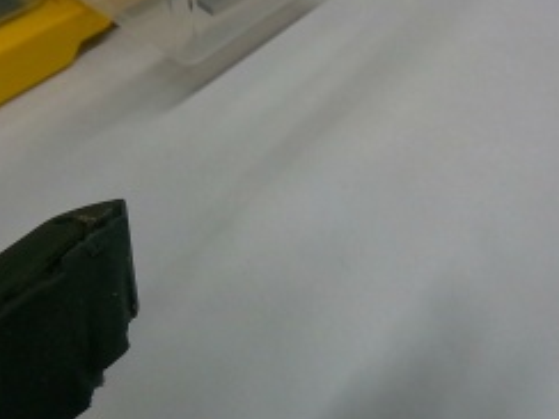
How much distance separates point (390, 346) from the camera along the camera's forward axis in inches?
6.68

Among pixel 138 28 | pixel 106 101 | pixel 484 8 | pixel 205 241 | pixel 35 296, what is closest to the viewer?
pixel 35 296

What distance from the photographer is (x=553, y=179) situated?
21.0 centimetres

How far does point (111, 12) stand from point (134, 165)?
6.9cm

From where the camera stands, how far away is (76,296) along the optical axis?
0.073 meters

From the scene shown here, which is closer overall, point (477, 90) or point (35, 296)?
point (35, 296)

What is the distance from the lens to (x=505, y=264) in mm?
187

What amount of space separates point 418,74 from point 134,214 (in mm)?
155

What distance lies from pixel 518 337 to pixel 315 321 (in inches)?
2.88

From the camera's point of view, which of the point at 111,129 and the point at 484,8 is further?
the point at 484,8

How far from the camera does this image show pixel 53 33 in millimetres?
235

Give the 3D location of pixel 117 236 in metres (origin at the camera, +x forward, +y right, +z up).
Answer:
(0.082, -0.025, -0.004)

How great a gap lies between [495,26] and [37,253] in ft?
0.925

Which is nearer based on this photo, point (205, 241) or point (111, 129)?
point (205, 241)

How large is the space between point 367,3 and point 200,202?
166mm

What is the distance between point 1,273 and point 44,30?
19.9cm

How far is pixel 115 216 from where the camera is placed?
83 mm

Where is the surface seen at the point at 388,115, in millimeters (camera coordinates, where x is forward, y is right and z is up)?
(233, 52, 45)

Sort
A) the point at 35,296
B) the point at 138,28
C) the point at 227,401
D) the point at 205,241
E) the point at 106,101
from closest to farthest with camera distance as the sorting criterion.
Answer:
1. the point at 35,296
2. the point at 227,401
3. the point at 205,241
4. the point at 138,28
5. the point at 106,101

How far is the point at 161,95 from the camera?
0.791 feet

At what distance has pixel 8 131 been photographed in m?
0.228

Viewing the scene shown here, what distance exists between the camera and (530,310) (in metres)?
0.176

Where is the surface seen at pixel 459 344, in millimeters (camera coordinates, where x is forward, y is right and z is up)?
(170, 63, -48)
